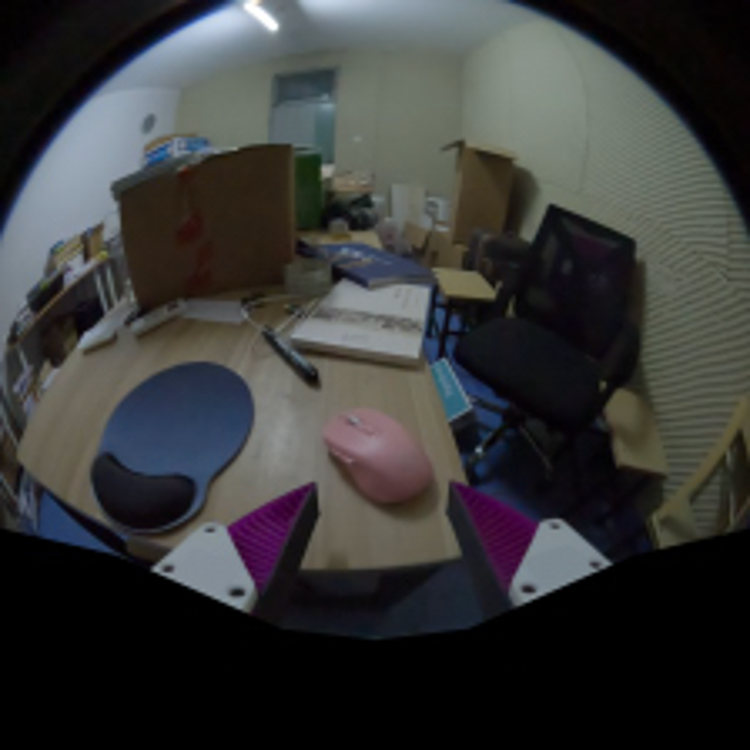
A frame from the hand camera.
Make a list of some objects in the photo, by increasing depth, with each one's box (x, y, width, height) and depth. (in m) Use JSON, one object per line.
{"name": "pink computer mouse", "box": [325, 408, 107, 94], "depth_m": 0.226}
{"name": "dark blue mouse pad", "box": [90, 362, 164, 170], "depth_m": 0.235}
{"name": "black pen", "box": [261, 325, 60, 60], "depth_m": 0.346}
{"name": "white book", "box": [291, 281, 141, 84], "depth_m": 0.422}
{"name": "cardboard box", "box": [121, 144, 174, 167], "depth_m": 0.471}
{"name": "white power strip", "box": [131, 298, 57, 37], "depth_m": 0.474}
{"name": "dark blue book", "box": [298, 241, 137, 47], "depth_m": 0.599}
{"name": "black office chair", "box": [455, 204, 185, 275], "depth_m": 0.977}
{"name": "blue box", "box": [432, 358, 43, 71], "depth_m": 1.113}
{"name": "wooden stool", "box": [432, 268, 64, 90], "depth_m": 1.332}
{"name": "cardboard box", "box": [442, 141, 74, 103], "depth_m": 1.567}
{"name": "cardboard box", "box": [425, 228, 44, 40], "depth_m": 2.214}
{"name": "cardboard box", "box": [402, 221, 27, 33], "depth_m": 2.541}

